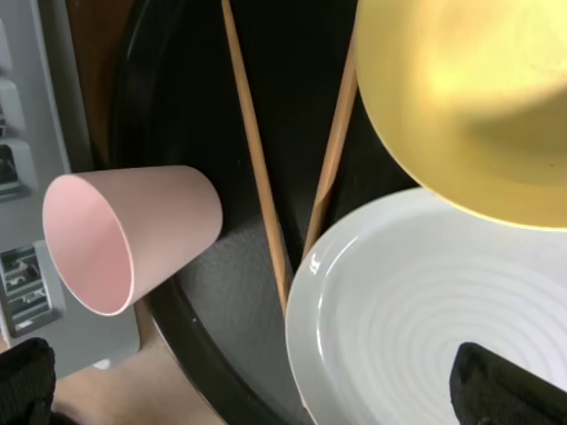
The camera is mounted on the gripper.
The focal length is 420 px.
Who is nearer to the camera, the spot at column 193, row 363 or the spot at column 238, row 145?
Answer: That's the spot at column 238, row 145.
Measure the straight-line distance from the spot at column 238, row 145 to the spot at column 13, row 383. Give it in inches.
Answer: Best guess: 7.4 inches.
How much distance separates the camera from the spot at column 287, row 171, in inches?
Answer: 9.2 inches or so.
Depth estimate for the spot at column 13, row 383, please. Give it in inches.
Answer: 3.0 inches, roughly.
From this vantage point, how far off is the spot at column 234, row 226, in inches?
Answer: Close to 10.5 inches.
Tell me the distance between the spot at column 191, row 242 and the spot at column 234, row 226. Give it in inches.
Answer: Around 1.4 inches.
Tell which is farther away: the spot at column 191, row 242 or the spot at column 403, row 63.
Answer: The spot at column 191, row 242 is further away.
